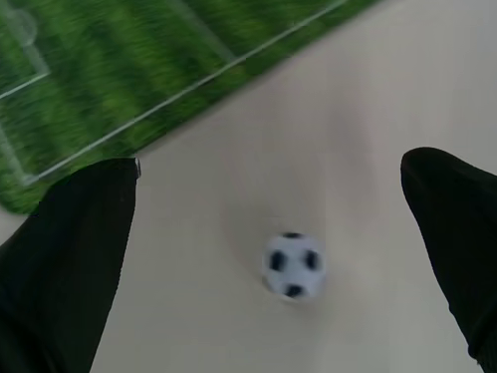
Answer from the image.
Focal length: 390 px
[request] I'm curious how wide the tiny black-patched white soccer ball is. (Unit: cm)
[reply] 2.2
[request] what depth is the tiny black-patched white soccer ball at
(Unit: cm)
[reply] 13.8
